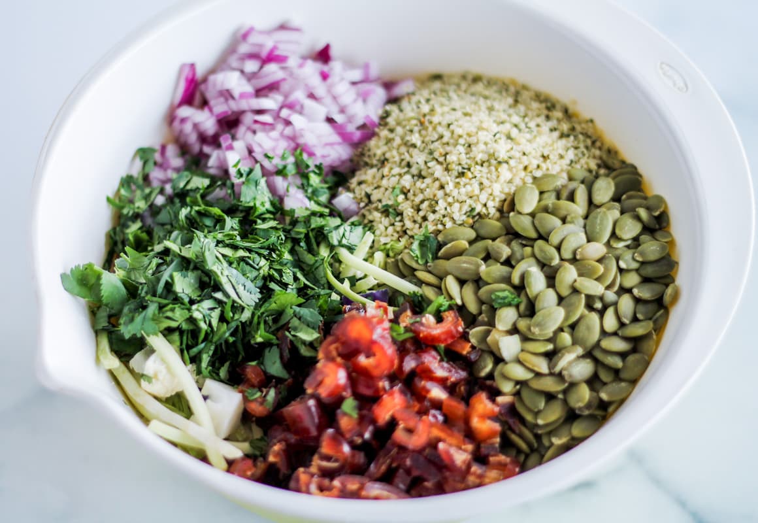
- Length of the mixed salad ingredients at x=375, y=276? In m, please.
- About 0.204 m.
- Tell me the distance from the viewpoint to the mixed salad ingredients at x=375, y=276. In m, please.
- About 0.347 m.
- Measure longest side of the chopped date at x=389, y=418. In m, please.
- About 0.088 m.
